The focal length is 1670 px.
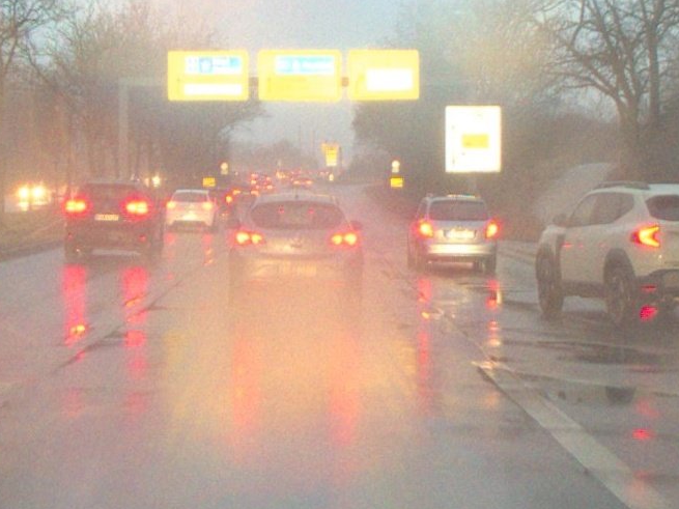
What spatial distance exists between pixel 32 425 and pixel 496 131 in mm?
63171

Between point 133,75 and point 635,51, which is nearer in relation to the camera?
point 635,51

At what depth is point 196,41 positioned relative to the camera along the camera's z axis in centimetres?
7236

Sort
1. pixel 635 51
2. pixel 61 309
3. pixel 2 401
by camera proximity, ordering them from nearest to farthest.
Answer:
pixel 2 401
pixel 635 51
pixel 61 309

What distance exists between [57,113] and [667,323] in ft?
183

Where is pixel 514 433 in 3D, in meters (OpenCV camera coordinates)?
(7.58, 7.39, 72.72)

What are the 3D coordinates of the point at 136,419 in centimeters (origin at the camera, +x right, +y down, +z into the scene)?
(-879, 677, 7247)

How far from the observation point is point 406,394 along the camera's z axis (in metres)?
73.1

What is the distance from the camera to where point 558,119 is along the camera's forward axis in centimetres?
7266

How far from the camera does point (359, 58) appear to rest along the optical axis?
239 feet

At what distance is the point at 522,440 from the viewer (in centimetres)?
7265

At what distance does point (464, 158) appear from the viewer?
73059mm

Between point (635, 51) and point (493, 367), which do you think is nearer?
point (635, 51)

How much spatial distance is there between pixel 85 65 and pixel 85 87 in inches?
36.0

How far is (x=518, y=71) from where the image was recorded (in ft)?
238

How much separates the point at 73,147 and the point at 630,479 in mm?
64408

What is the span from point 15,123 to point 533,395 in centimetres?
2499

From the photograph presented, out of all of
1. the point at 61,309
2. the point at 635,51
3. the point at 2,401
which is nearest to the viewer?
the point at 2,401

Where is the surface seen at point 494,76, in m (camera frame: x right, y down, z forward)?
(6.77, -7.42, 72.74)

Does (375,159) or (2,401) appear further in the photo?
(375,159)

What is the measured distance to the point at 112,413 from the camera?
72.1 metres

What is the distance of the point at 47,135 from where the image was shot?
235 ft

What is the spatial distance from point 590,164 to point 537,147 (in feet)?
7.78
